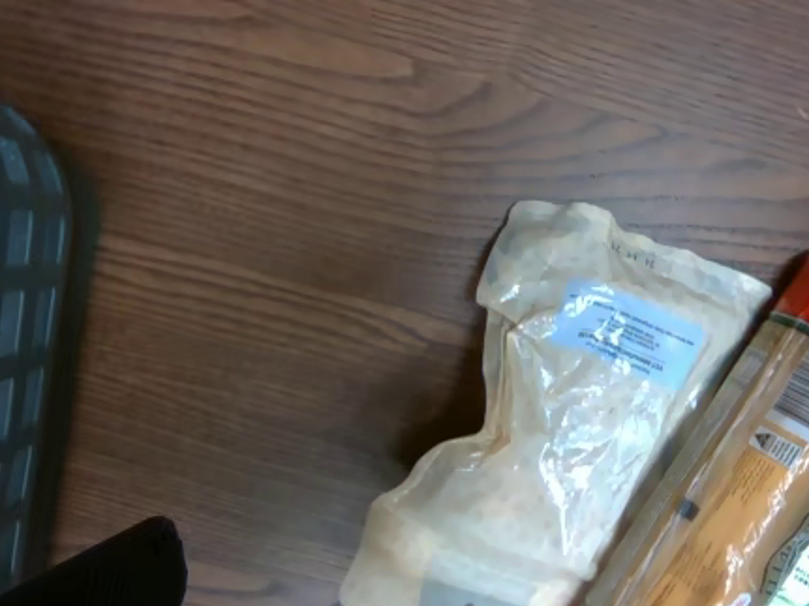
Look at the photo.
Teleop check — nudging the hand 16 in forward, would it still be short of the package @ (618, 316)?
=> no
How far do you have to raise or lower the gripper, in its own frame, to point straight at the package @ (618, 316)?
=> down 1.7 in
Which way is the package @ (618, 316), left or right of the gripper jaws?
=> right
